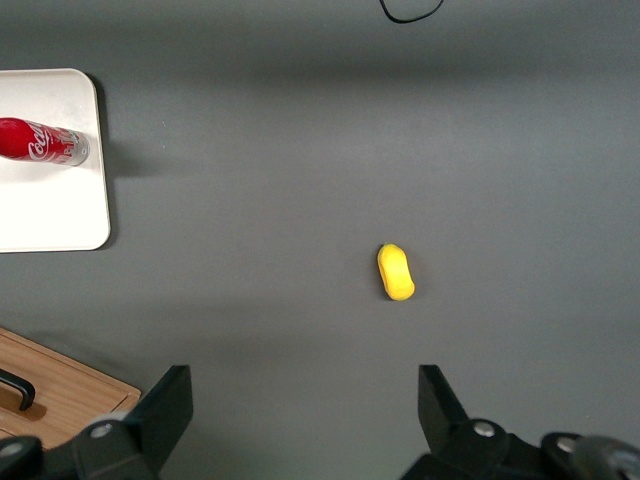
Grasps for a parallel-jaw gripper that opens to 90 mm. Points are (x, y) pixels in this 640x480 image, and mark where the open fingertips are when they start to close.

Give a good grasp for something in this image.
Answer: [[374, 277], [411, 265]]

